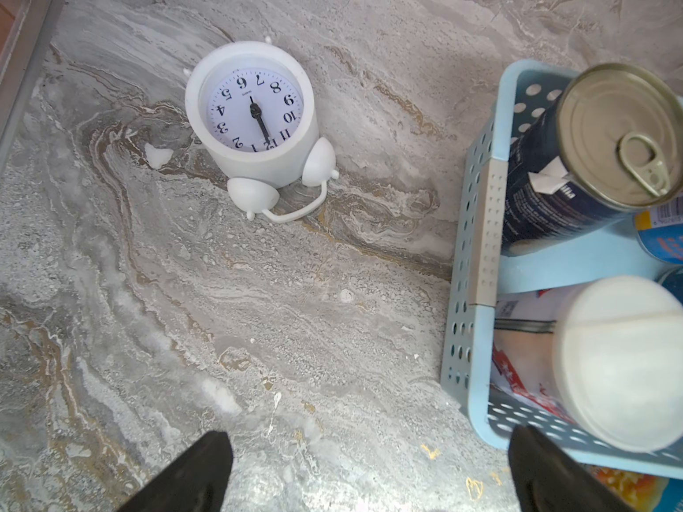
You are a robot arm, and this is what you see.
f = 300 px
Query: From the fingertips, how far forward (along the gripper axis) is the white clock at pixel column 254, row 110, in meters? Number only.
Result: 0.172
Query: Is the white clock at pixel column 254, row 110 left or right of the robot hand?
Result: left
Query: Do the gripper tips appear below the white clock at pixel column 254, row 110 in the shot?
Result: yes
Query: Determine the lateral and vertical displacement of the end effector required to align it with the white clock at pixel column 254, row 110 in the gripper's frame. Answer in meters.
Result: left: 0.081 / up: 0.088
